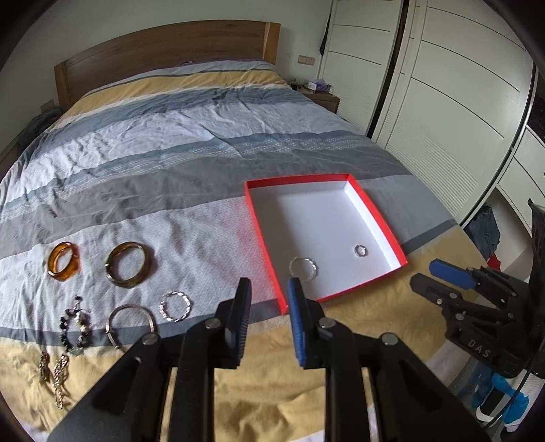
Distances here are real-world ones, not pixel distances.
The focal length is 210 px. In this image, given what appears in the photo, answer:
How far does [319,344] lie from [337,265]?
236 millimetres

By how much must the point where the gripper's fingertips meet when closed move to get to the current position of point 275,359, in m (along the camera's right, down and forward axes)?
(0.007, 0.111, 0.070)

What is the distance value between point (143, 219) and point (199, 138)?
0.298 metres

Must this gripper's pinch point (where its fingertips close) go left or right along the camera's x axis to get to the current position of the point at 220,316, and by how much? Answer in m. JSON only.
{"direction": "left", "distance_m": 0.021}

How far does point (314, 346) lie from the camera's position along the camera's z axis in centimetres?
7.1

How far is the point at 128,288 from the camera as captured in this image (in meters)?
0.229

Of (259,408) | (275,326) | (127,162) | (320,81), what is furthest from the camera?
(320,81)

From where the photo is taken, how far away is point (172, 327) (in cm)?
21.2

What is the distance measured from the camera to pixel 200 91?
846mm

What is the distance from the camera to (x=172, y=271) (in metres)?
0.256

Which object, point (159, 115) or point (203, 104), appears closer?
point (159, 115)

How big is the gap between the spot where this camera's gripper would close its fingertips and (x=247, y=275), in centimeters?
14.2

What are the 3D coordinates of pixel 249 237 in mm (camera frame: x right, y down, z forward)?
(-29, 12, 306)

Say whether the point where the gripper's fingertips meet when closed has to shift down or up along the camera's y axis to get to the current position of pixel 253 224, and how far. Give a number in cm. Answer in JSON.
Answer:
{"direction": "up", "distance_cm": 4.1}

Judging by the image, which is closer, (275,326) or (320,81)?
(275,326)

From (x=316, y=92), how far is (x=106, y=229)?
69.37 inches

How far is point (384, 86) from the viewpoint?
40.43 inches

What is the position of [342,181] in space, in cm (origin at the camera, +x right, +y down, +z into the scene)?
(14.0, -9.2, 38.2)

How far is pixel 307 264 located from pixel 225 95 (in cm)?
90.4

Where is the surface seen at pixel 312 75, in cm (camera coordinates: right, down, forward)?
(41.4, -147.0, 158.5)

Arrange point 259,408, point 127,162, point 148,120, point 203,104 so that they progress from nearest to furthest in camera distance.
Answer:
1. point 259,408
2. point 127,162
3. point 148,120
4. point 203,104

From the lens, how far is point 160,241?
0.282 meters

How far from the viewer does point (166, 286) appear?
243 millimetres

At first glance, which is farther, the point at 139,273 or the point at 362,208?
the point at 362,208

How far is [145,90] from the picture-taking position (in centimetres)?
83.3

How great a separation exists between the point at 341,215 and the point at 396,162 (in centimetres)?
37.7

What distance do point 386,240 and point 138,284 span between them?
1.252ft
